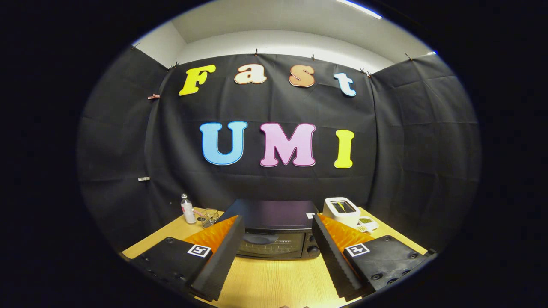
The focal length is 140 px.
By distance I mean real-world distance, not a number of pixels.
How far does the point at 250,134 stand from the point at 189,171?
49.9 centimetres

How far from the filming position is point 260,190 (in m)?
0.871

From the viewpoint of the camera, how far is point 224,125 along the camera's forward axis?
835mm

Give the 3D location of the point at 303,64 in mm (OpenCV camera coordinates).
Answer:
(210, -897, 882)

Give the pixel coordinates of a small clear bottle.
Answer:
[187, 209]

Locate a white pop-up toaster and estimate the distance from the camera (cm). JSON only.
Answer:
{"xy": [341, 211], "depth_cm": 48.3}

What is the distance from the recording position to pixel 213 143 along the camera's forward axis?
829 mm

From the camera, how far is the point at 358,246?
6.1 centimetres

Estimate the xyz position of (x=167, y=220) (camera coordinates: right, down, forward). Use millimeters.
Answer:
(-896, 559, 753)

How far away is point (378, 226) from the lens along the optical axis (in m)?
0.472

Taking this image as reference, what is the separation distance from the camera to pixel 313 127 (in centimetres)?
89.8

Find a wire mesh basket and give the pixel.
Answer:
(209,217)

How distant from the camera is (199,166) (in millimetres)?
814

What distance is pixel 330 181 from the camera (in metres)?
0.916

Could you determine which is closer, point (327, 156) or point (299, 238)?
point (299, 238)

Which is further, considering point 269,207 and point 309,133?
point 309,133

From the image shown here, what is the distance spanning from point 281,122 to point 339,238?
2.855 ft

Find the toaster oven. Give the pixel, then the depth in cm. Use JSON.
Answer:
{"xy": [274, 231], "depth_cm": 32.9}

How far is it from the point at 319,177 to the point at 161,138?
3.880 ft

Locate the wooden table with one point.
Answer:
(274,278)

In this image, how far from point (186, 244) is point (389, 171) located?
1234mm
